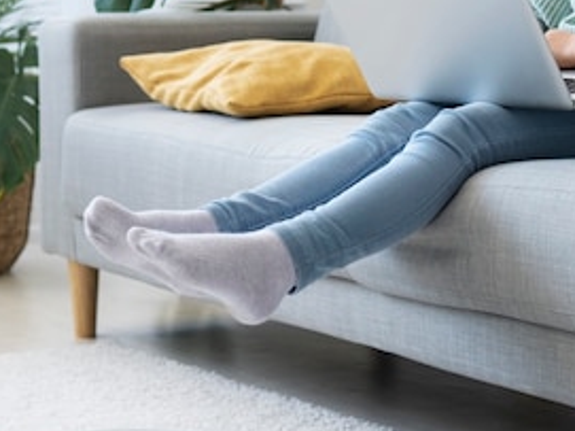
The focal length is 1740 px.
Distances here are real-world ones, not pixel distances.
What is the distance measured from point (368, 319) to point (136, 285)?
1.39 meters

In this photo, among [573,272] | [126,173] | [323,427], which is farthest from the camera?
[126,173]

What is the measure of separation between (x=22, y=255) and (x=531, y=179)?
2.25 m

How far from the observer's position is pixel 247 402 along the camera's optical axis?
103 inches

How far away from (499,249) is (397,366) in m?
0.82

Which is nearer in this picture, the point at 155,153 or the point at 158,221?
the point at 158,221

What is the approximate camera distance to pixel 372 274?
2.34m

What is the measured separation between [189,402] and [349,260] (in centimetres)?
63

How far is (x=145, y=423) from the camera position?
8.21ft

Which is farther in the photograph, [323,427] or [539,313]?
[323,427]

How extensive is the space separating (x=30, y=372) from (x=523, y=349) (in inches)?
39.0

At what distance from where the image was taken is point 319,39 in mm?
3315

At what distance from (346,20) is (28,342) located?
1032 mm

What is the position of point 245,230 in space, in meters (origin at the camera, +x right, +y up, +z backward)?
(-0.05, -0.02, -2.19)

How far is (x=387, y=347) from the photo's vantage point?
239cm

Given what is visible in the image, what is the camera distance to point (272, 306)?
6.62 ft

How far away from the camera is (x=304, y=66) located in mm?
2846

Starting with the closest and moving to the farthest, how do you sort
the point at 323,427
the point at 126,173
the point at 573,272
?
the point at 573,272 → the point at 323,427 → the point at 126,173

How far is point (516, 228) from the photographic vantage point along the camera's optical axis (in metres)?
2.08

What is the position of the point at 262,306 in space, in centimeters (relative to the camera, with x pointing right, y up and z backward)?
(-3, -10, -201)

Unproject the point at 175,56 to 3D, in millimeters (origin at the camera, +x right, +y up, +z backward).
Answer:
(-196, 279, -3066)

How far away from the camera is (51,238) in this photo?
10.5 feet

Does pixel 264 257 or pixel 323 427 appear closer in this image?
pixel 264 257
